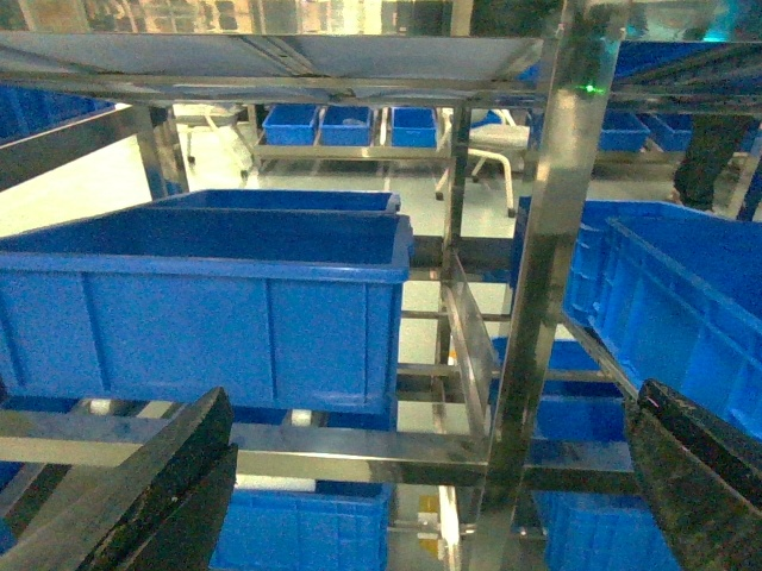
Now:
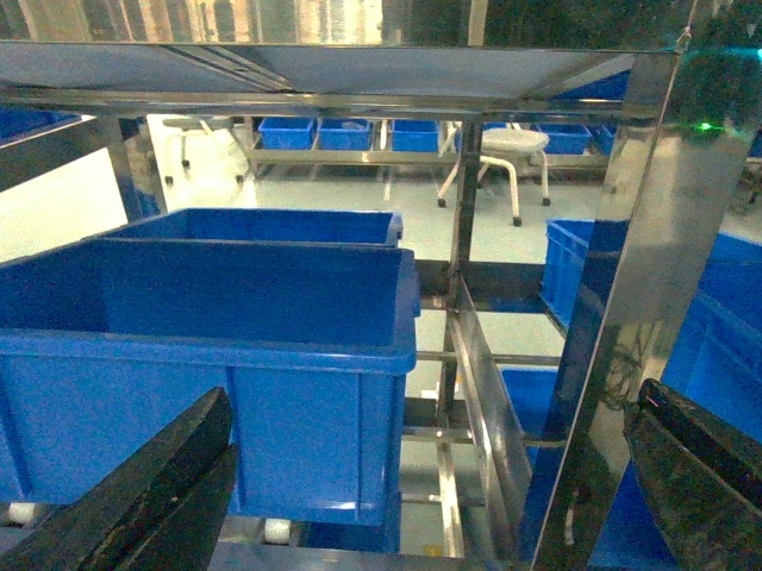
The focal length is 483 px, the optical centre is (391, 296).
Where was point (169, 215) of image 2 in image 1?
[194, 194]
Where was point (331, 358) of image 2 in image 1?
[344, 271]
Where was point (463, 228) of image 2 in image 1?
[455, 208]
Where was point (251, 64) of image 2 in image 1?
[291, 51]
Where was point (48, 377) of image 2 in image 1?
[126, 292]
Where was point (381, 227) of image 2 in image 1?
[381, 203]
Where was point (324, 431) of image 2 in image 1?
[338, 332]
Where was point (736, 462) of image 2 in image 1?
on the gripper
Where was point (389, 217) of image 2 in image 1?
[389, 195]
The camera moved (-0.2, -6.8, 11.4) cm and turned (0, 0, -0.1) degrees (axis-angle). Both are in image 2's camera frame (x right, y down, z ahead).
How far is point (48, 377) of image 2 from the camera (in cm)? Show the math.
Match in image 1: (126, 292)
Lens distortion: small
With the camera's turn undone = (126, 292) rotated by (0, 0, 0.1) degrees = (126, 292)
Disparity in y = 292 - 377 = -85 px
Pixels from centre = 292 - 296 = -4 px
Depth = (focal length · move down - pixels from centre · move ahead) / disparity = (483 · (-6.8) - (-4) · 11.4) / (-85) = (-3284.4 - (-45.6)) / (-85) = -3238.8 / (-85) = 38.1 cm
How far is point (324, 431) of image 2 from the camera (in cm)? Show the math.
Match in image 1: (338, 332)
Lens distortion: small
With the camera's turn undone = (338, 332) rotated by (0, 0, 0.1) degrees = (338, 332)
Disparity in y = 332 - 431 = -99 px
Pixels from centre = 332 - 296 = 36 px
Depth = (focal length · move down - pixels from centre · move ahead) / disparity = (483 · (-6.8) - 36 · 11.4) / (-99) = (-3284.4 - 410.4) / (-99) = -3694.8 / (-99) = 37.3 cm
